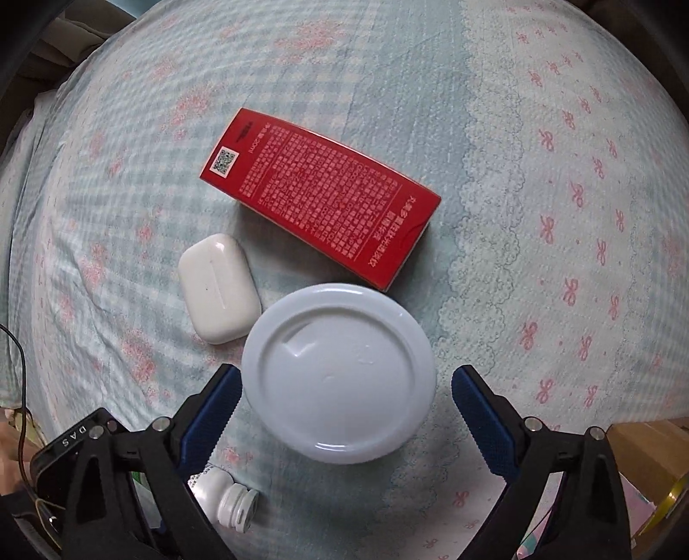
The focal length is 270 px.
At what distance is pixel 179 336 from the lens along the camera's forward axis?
148 millimetres

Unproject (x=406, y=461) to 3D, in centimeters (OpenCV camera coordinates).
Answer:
(3.7, 10.0, 13.4)

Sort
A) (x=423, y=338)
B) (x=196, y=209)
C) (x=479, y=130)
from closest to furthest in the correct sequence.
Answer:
(x=423, y=338), (x=479, y=130), (x=196, y=209)

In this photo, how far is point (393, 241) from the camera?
90mm

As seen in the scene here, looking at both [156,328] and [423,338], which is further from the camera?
[156,328]

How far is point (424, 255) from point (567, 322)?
0.098m

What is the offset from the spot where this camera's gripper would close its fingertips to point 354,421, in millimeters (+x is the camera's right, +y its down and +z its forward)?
(2, 8, -44)

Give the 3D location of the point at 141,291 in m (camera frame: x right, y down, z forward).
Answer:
(-0.148, -0.002, 0.150)

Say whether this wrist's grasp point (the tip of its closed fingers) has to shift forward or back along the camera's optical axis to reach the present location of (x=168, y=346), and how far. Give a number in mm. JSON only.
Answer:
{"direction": "forward", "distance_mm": 20}

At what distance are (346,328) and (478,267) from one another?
0.268 feet

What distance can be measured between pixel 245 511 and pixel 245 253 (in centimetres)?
16.8

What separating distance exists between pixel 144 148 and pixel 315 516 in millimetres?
317

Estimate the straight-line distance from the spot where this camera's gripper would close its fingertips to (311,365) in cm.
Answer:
4.7

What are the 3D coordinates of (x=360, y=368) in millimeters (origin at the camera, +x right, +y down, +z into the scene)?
(5, 24, 84)

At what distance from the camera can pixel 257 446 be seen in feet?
0.479

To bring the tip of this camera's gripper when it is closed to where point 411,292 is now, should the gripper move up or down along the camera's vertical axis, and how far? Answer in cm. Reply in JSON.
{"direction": "up", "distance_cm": 3.8}

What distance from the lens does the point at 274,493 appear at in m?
0.147

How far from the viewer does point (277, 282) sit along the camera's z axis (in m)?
0.138

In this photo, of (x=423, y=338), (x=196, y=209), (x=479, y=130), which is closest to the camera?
(x=423, y=338)

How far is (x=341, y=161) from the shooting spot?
0.090 m

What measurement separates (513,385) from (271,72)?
251mm

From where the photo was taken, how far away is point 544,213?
11.3 cm

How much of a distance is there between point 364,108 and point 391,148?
0.031 meters

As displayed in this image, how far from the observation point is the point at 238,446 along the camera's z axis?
14.8cm

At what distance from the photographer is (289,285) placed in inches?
5.41

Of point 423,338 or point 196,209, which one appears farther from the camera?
point 196,209

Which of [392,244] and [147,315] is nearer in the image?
[392,244]
